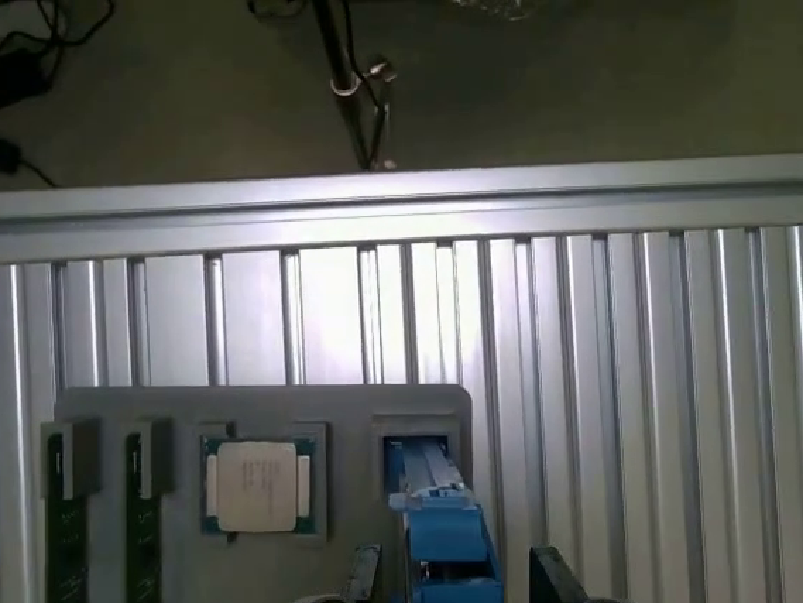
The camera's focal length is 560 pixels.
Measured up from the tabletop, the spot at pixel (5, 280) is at 0.0 centimeters.
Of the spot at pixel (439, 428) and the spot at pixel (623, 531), the spot at pixel (623, 531) is lower.
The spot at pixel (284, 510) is 1.8 centimeters above the tabletop.
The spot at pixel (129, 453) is 2.8 centimeters above the tabletop.
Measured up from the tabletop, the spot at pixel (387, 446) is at 1.9 centimeters.
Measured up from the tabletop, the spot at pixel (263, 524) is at 1.8 centimeters.
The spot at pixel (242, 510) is 1.8 centimeters above the tabletop.
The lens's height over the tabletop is 28.0 centimeters.
